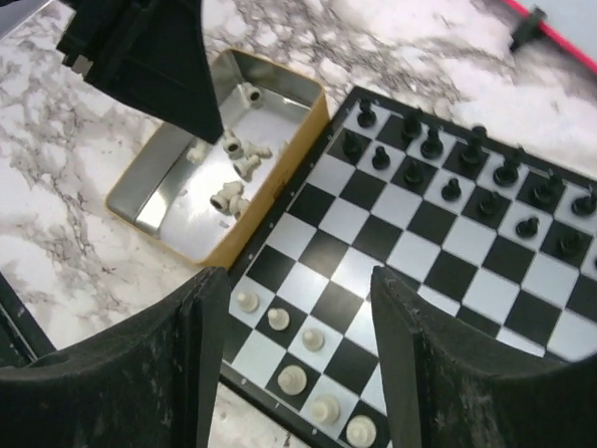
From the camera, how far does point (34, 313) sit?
40.1 cm

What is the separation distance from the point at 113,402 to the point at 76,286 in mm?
382

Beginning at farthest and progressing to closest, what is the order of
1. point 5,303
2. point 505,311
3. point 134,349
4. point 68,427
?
1. point 5,303
2. point 505,311
3. point 134,349
4. point 68,427

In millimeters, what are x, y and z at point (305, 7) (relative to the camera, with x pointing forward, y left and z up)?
(479, -8, 240)

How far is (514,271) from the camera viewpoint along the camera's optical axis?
12.46 inches

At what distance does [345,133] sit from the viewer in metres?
0.38

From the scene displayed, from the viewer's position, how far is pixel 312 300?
0.34 metres

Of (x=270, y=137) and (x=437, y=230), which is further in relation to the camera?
(x=270, y=137)

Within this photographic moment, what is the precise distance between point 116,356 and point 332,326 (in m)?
0.27

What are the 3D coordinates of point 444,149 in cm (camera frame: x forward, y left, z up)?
(36.4, -12.4, 6.3)

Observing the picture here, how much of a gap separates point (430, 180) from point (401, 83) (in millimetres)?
117

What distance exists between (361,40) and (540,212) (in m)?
0.25

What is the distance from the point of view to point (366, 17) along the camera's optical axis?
1.499 feet

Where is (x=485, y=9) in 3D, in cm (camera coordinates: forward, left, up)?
(43.2, -19.0, 21.8)

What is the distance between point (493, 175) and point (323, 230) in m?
0.14

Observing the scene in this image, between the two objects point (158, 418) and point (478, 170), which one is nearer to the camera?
point (158, 418)

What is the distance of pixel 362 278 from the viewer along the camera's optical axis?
13.27 inches

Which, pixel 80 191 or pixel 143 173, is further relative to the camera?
pixel 80 191

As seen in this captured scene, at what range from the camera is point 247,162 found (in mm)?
414

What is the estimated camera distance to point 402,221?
34.8 cm

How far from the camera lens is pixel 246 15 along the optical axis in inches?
19.35

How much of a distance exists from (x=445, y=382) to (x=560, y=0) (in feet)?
1.42

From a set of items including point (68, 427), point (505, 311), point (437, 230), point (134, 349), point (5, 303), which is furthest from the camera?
point (5, 303)
